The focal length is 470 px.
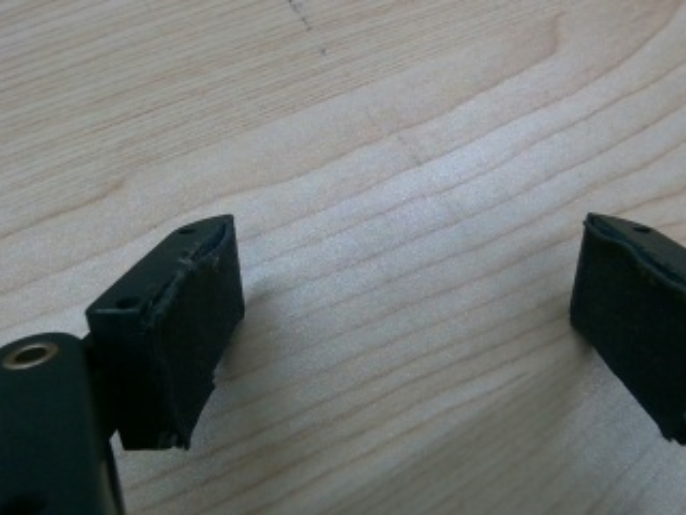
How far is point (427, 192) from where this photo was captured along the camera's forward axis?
11.5 centimetres

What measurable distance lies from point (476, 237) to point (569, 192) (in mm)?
28

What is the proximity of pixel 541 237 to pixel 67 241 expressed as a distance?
0.370 ft

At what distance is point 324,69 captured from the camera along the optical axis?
0.441 ft

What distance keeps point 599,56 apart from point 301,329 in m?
0.12

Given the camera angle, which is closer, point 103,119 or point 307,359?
point 307,359

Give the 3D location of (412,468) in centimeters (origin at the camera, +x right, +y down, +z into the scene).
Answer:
(1.4, 4.1, 8.9)

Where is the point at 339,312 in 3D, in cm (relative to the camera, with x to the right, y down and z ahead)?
(0.0, 1.2, 10.3)

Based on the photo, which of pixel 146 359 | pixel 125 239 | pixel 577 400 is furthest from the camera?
pixel 125 239

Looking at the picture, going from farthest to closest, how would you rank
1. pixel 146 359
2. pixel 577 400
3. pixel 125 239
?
1. pixel 125 239
2. pixel 577 400
3. pixel 146 359

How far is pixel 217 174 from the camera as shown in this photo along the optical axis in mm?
121

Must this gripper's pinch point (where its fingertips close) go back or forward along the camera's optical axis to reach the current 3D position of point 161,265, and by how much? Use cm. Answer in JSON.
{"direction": "back", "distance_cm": 3.2}

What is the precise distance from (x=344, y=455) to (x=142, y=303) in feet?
0.16

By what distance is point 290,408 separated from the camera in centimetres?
9.5

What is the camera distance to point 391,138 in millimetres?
123

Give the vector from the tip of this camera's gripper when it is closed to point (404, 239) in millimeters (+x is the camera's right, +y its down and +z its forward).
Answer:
(2, 0, 3)

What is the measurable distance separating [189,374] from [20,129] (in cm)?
10.0

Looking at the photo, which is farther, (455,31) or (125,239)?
(455,31)

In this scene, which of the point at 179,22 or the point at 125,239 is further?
the point at 179,22

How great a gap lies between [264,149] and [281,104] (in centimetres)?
1.6

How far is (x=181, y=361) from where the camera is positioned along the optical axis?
0.231 feet

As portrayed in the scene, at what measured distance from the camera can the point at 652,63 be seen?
130 mm

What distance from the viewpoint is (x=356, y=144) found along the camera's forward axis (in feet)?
0.40

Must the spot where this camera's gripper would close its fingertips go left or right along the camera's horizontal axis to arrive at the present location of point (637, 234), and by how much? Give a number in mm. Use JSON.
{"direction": "right", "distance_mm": 40}

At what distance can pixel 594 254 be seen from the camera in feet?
0.28

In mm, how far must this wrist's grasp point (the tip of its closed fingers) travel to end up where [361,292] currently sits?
15

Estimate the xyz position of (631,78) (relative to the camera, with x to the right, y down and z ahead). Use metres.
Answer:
(0.083, -0.052, 0.127)
